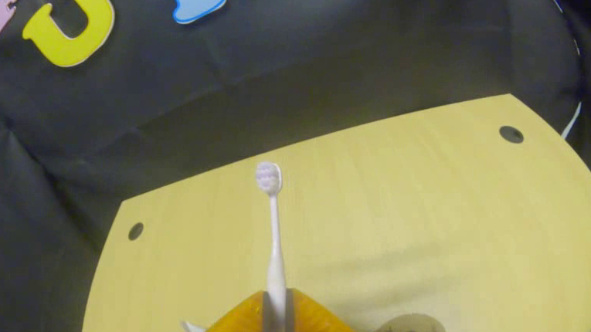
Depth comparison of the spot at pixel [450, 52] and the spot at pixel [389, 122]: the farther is the spot at pixel [389, 122].
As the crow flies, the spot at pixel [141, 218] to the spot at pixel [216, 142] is 29.6 cm.
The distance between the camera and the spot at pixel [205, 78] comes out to 40.9 cm.
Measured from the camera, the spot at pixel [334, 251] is 32.2 cm away.
